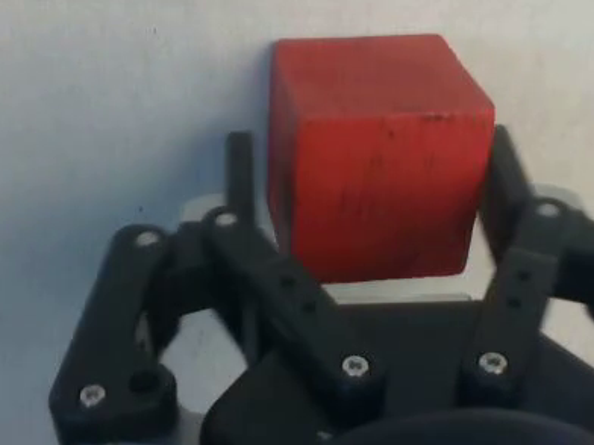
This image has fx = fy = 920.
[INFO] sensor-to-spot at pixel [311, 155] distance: 22 cm
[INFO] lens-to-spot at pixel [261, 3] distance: 26 cm
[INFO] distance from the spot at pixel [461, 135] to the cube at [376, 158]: 2 cm
